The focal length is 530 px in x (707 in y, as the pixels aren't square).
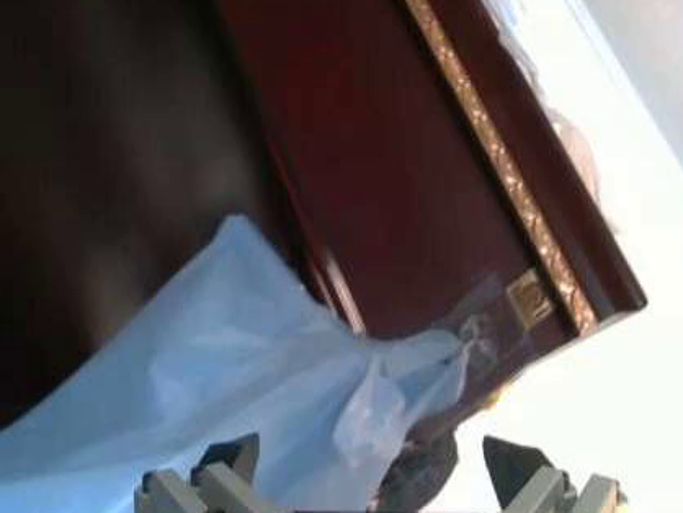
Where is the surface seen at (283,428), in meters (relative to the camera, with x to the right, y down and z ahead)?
(-0.034, 0.076, 0.310)

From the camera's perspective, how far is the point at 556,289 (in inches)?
14.01

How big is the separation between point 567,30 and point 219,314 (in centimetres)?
296.0

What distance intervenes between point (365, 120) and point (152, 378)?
203mm

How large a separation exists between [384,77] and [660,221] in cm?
256.8

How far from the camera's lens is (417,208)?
0.385 m

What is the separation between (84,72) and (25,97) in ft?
0.154

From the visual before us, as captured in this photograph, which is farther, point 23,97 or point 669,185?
point 669,185

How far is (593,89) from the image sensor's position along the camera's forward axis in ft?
9.058

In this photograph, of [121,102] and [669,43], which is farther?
[669,43]

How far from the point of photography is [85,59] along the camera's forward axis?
437 millimetres

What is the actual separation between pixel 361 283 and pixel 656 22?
2.585 m

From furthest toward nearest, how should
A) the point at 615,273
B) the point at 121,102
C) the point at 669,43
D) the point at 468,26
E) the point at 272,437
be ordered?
the point at 669,43 → the point at 121,102 → the point at 468,26 → the point at 615,273 → the point at 272,437

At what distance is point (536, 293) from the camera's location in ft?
1.195

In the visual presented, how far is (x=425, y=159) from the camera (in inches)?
15.48

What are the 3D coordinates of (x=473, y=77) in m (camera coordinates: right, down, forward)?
(0.095, -0.097, 0.388)

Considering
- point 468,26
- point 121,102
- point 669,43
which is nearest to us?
point 468,26

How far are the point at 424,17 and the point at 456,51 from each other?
1.29 inches

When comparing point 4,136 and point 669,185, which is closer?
point 4,136

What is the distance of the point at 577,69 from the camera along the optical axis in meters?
2.791

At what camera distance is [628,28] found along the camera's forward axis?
2586 millimetres

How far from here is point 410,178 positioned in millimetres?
390

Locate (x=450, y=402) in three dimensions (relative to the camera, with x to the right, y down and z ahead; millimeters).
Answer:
(71, 71, 344)
